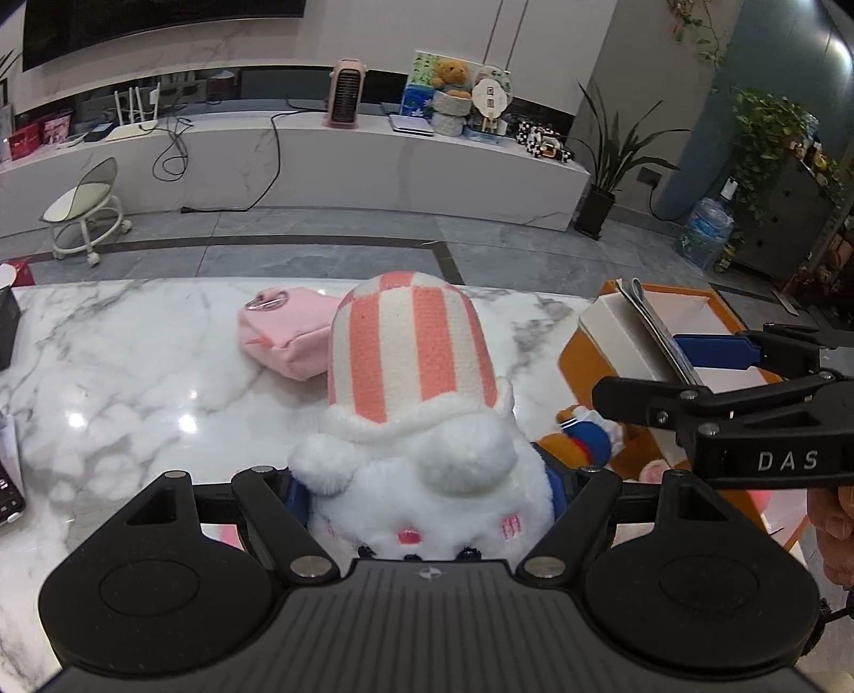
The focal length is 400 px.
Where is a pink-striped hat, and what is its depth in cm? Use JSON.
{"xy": [407, 335], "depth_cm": 10.7}
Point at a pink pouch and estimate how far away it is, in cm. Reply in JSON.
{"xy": [283, 328], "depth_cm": 29.6}
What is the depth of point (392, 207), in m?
1.408
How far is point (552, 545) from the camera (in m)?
0.065
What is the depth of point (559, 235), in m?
1.617
